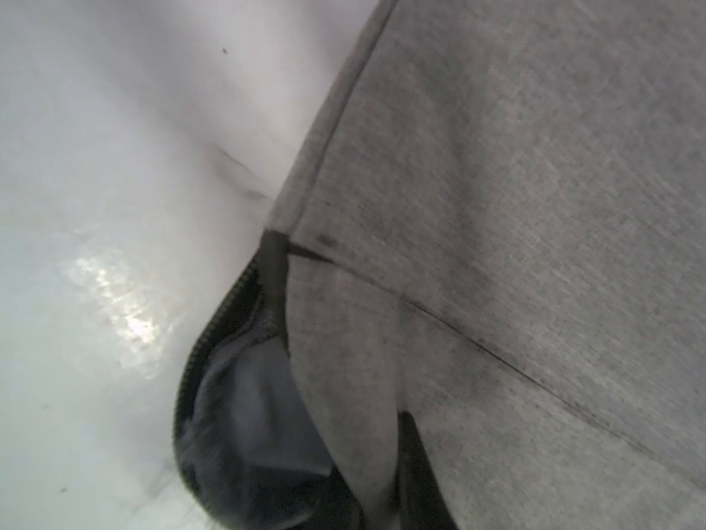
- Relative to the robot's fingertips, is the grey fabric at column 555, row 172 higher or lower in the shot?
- higher
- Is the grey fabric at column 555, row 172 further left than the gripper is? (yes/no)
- no
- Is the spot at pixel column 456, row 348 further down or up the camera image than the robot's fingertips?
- up
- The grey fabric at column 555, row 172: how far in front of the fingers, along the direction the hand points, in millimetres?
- ~30 mm
